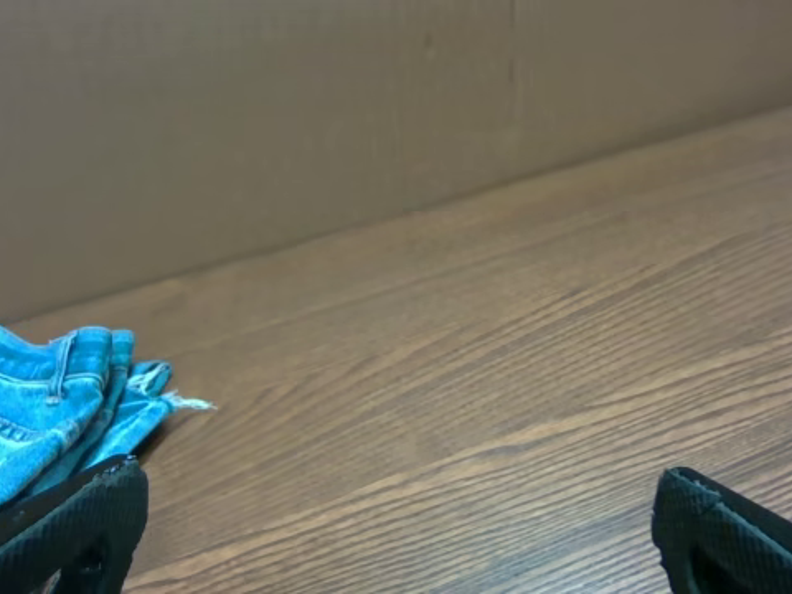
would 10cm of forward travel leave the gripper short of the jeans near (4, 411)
Yes

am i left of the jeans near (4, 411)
No

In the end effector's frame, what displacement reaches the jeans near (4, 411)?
Left by 26.1cm, then down by 14.7cm, then forward by 20.7cm

